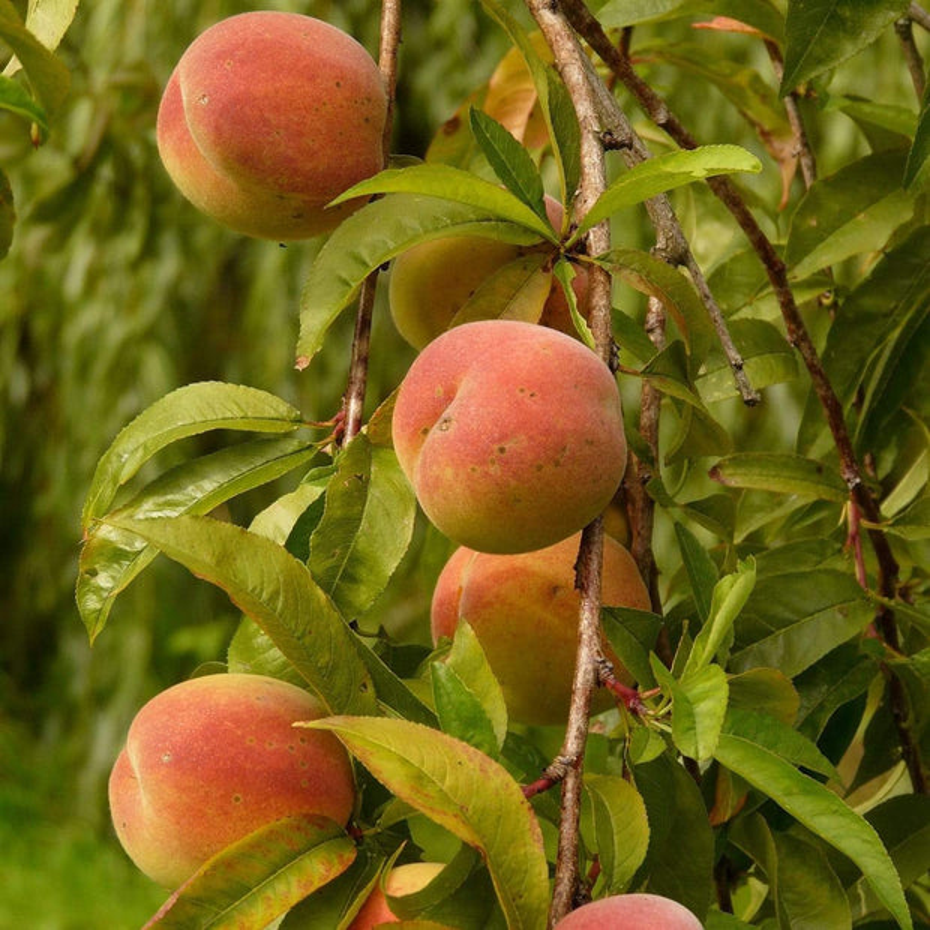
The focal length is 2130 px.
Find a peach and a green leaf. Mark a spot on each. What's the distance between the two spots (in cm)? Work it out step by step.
Peach: pixel (221, 770), depth ≈ 59.5 cm
Green leaf: pixel (270, 599), depth ≈ 57.9 cm
Difference across the image ≈ 5.1 cm
Depth difference = 59.5 − 57.9 = 1.6 cm
Total distance = √(difference across the image² + depth difference²) = √(5.1² + 1.6²) = 5.3 cm
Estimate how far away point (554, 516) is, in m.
0.593
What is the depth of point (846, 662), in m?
0.762
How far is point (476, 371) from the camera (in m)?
0.601
